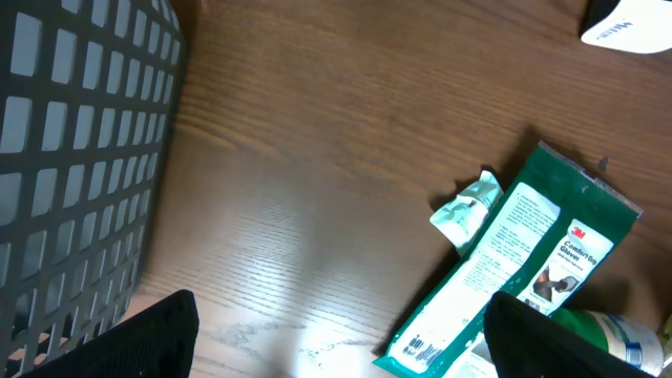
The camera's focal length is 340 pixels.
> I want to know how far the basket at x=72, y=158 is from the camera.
7.8 in
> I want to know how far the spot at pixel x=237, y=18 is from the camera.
13.8 in
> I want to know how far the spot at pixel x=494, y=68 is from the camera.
14.2 in
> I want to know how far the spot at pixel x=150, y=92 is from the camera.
10.9 in
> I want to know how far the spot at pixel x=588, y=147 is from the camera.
14.6 in
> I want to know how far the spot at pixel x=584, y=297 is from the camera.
15.5 in
